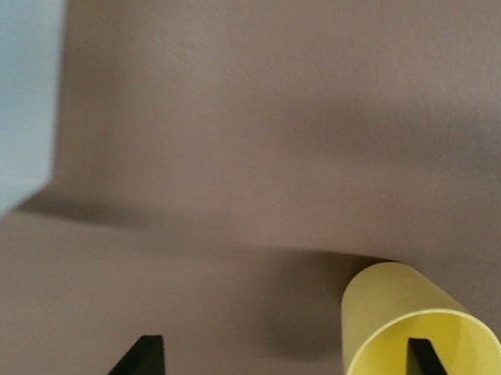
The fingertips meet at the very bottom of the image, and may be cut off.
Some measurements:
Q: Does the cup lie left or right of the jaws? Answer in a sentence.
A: Aligning the TCP with the cup requires a shift to the right.
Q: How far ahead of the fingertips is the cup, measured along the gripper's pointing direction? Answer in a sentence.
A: Along the tool axis, the cup sits beyond the tool tip by 0.056 meters.
